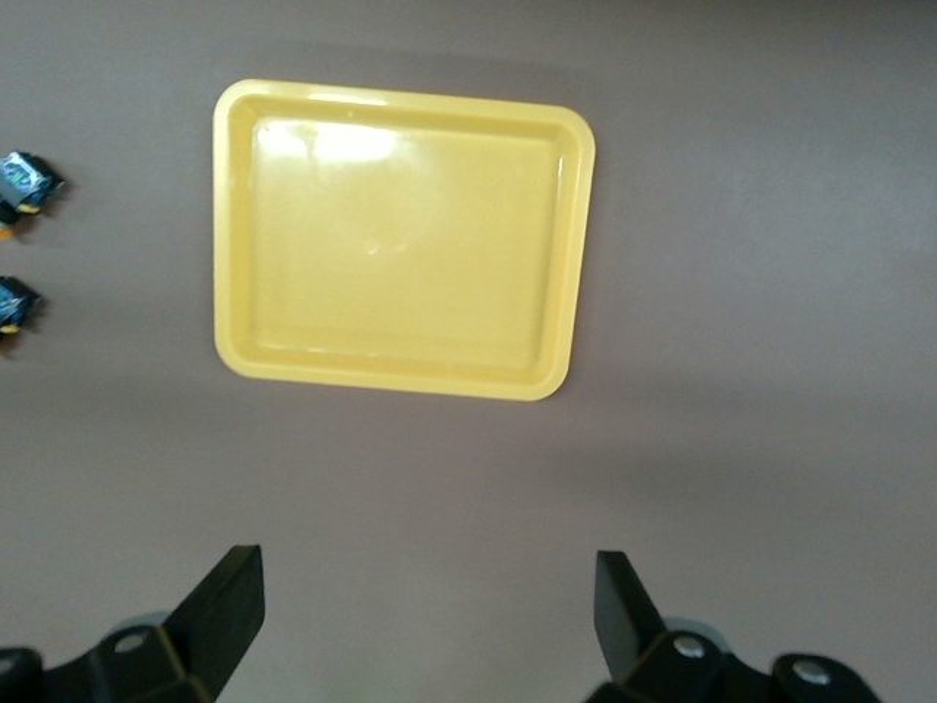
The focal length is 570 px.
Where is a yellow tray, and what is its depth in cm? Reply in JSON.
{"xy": [401, 230], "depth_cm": 53.7}
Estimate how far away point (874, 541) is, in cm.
59.7
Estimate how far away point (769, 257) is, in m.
0.539
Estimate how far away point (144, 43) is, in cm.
50.4
